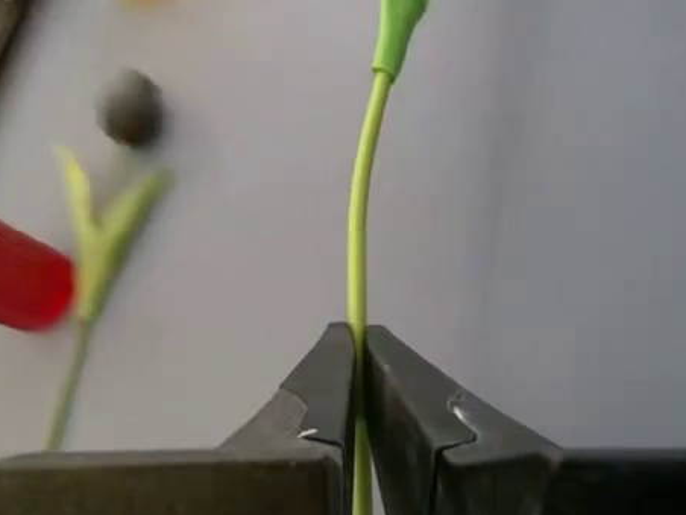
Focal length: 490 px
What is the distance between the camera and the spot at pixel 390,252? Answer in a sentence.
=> The estimated depth of the spot at pixel 390,252 from the camera is 24.5 cm.
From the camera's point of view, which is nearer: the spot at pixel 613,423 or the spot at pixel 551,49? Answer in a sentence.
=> Comparing the spot at pixel 613,423 and the spot at pixel 551,49, the smaller distance from the camera belongs to the spot at pixel 613,423.
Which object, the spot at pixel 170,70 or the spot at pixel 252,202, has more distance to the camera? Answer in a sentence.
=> In terms of distance to the camera, between the spot at pixel 170,70 and the spot at pixel 252,202 the larger belongs to the spot at pixel 170,70.
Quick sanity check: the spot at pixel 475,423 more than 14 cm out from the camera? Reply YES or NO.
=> NO
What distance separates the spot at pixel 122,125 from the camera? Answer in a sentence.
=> The camera is separated from the spot at pixel 122,125 by 29.1 cm.
